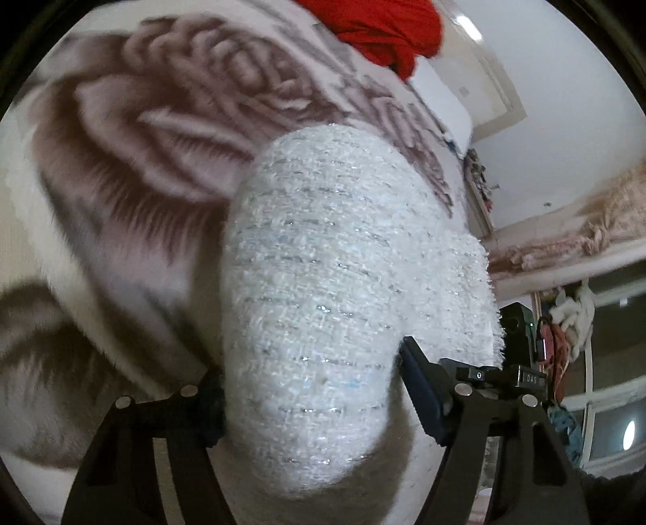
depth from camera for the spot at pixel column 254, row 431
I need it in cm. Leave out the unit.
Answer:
7.1
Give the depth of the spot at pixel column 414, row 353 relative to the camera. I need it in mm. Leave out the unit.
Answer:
98
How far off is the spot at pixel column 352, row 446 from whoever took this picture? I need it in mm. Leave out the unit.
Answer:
78
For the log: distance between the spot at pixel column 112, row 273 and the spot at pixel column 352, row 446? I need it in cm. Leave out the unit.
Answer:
15.9
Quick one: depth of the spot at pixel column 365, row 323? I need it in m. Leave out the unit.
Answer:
0.092
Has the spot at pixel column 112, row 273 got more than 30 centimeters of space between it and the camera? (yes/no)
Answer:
No.
